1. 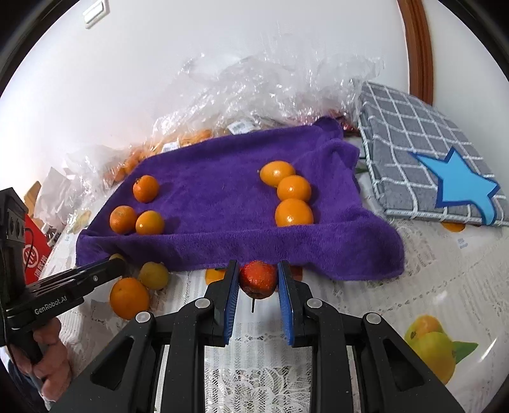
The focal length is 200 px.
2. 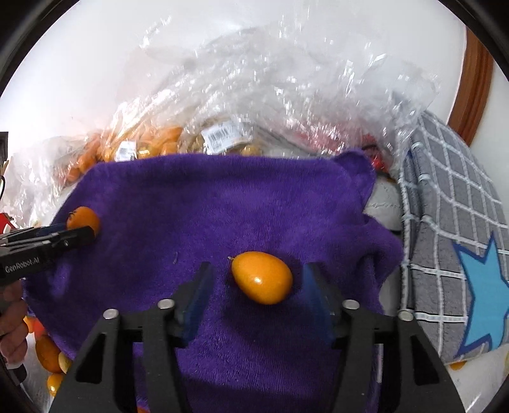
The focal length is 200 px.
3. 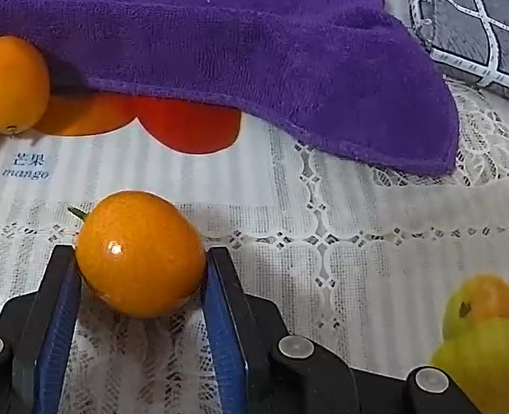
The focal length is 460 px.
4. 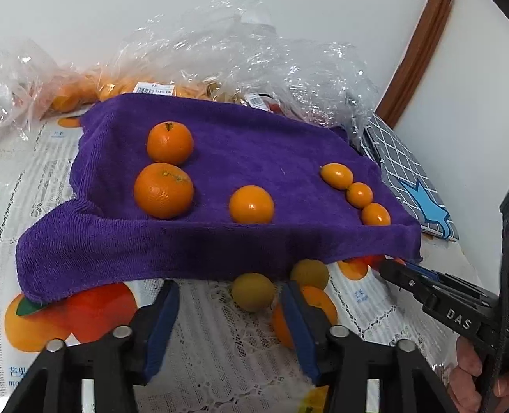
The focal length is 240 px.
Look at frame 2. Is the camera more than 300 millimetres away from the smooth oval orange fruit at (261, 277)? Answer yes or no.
no

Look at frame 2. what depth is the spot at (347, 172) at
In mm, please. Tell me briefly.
167 millimetres.

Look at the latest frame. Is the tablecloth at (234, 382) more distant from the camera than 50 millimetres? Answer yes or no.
yes

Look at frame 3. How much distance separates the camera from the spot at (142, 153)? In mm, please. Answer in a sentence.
I'd estimate 153 millimetres.

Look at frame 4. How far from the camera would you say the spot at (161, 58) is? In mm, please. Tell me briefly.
About 292 millimetres from the camera.

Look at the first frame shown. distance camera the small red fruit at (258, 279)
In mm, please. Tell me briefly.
106 millimetres.

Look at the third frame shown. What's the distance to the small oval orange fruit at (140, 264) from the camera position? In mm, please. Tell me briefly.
100 millimetres, roughly.

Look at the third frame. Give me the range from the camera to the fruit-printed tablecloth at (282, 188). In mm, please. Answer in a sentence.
It's roughly 154 millimetres from the lens.

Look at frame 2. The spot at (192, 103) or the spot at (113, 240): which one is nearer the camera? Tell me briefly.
The spot at (113, 240), I think.

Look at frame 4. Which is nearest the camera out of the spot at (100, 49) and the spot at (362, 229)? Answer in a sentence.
The nearer one is the spot at (362, 229).

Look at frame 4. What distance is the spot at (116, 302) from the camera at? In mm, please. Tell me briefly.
107 millimetres, roughly.

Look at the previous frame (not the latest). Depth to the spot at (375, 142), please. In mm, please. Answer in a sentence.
I'd say 155 millimetres.

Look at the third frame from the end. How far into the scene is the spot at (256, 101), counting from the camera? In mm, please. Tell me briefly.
206 millimetres.

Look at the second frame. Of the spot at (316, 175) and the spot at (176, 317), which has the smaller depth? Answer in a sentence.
The nearer one is the spot at (176, 317).

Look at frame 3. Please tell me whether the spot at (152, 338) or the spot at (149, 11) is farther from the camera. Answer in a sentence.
My answer is the spot at (149, 11).

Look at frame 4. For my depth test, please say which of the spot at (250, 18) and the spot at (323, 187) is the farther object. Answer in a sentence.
It would be the spot at (250, 18).

